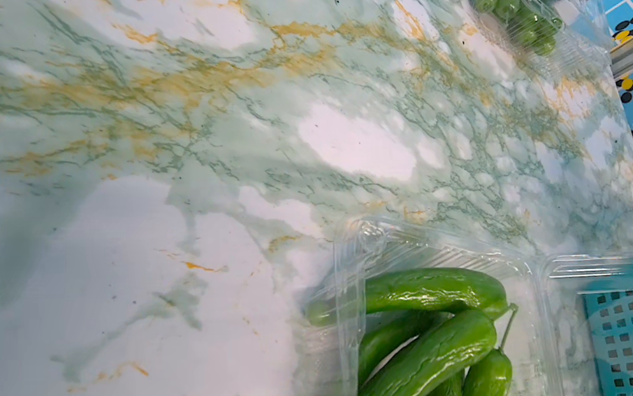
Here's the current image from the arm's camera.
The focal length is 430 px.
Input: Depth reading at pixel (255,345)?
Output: roughly 18.6 cm
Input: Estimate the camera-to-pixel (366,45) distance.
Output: roughly 29.5 cm
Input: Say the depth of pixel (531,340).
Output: roughly 29.2 cm
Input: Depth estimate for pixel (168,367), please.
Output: roughly 16.7 cm
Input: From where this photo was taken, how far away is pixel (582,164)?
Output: roughly 45.3 cm
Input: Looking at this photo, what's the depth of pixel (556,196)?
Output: roughly 38.7 cm
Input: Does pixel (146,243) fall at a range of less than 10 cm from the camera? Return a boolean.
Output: false
